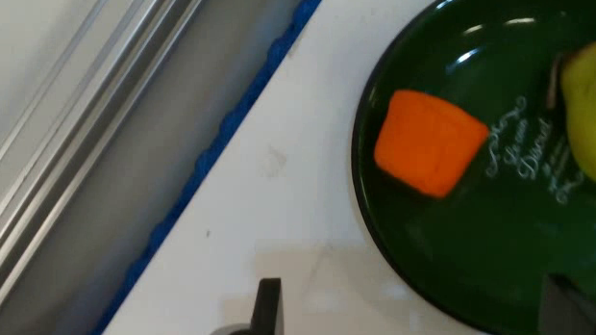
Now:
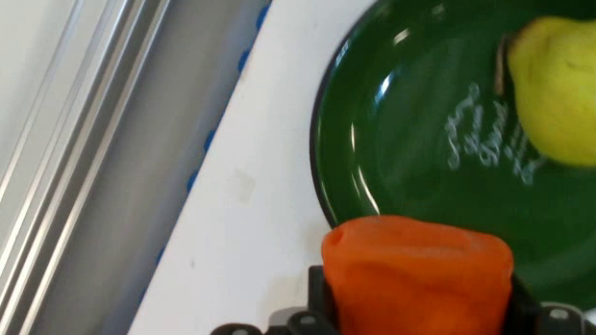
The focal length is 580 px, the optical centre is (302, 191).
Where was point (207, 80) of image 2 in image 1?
[229, 65]
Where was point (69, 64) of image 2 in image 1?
[111, 17]
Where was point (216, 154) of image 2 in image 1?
[250, 128]
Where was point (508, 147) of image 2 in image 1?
[546, 164]
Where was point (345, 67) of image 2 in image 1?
[398, 60]
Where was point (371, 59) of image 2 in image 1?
[424, 57]
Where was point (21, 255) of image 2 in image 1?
[28, 200]
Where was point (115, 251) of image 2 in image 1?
[109, 219]
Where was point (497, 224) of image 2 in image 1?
[525, 237]
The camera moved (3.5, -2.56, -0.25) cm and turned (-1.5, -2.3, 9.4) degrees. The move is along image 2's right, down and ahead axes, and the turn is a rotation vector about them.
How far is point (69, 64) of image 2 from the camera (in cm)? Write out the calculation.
Same point in image 1: (111, 17)
Lens distortion: small
With the camera's turn undone = (111, 17) rotated by (1.5, 2.3, -9.4) degrees = (108, 34)
Shift in x = 108 - 69 = 39 px
Pixels from centre = 108 - 302 = -194 px
Depth = (focal length * move right - pixels from centre * move ahead) / shift = (580 * 3.5 - (-194) * (-0.25)) / 39 = (2030 - 48.5) / 39 = 1981.5 / 39 = 50.8 cm
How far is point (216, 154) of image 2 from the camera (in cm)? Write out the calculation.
Same point in image 1: (250, 128)
Lens distortion: small
With the camera's turn undone = (250, 128) rotated by (1.5, 2.3, -9.4) degrees = (262, 120)
Shift in x = 262 - 216 = 46 px
Pixels from centre = 262 - 302 = -40 px
Depth = (focal length * move right - pixels from centre * move ahead) / shift = (580 * 3.5 - (-40) * (-0.25)) / 46 = (2030 - 10) / 46 = 2020 / 46 = 43.9 cm
